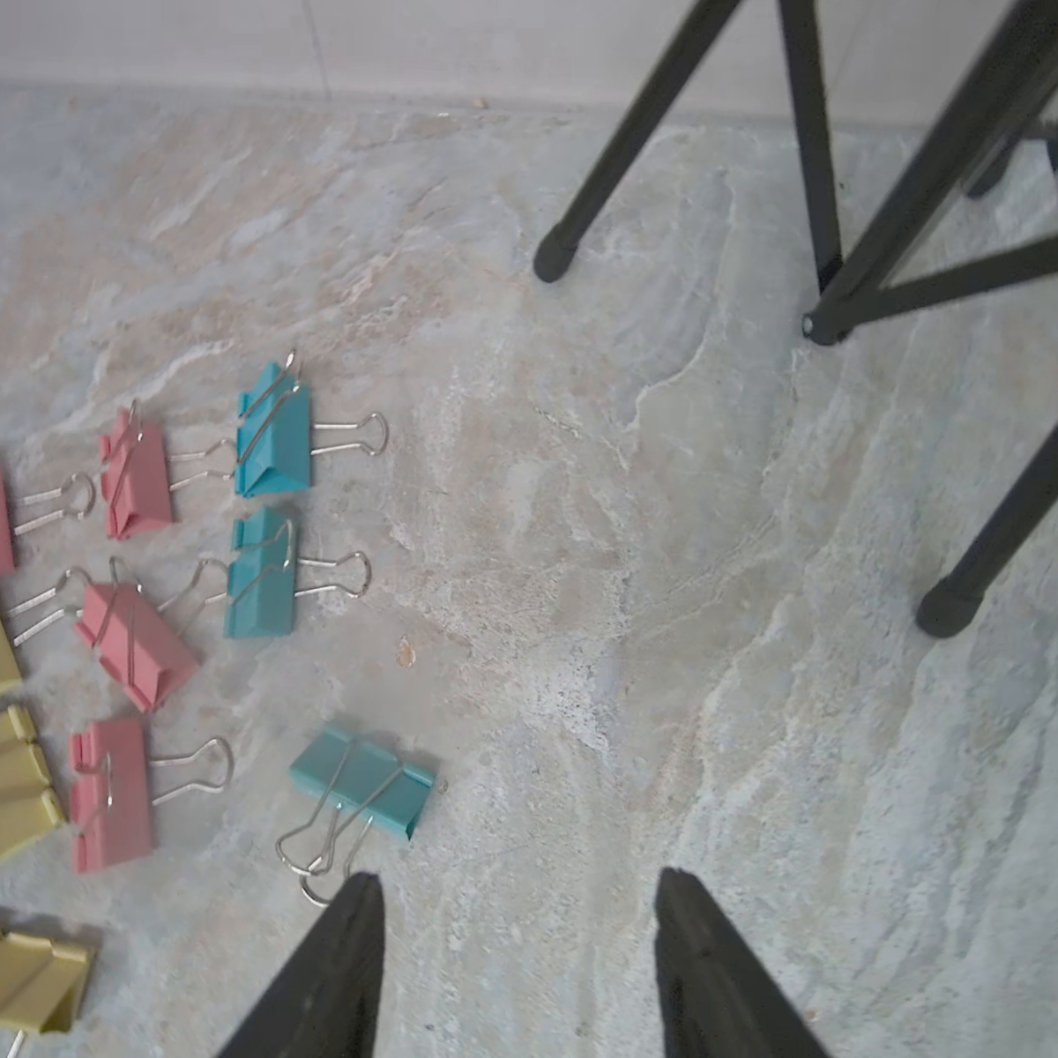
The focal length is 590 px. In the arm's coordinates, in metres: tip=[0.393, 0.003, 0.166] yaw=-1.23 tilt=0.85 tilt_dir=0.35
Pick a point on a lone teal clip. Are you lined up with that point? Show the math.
Lone teal clip: pixel (361, 793)
Where the gripper would land if lowered vertically: (522, 850)
Offset right in the image ≈ -0.061 m
Offset up in the image ≈ 0.019 m
Image right, in the arm's axes = (cos(yaw), sin(yaw)) = (cos(-1.23), sin(-1.23)) = (0.334, -0.942)
Image up, in the arm's axes = (-sin(yaw), cos(yaw)) = (0.942, 0.334)
Move = offset right · image right + offset up · image up = -0.061 · (0.334, -0.942) + 0.019 · (0.942, 0.334) = (-0.002, 0.064) m
New position = tip + move = (0.393, 0.003) + (-0.002, 0.064) = (0.391, 0.067) m
Length of the move = √((-0.002)² + 0.064²) = 0.064 m
Lined up (within 0.02 m)? 0.064 ≥ 0.02, so no
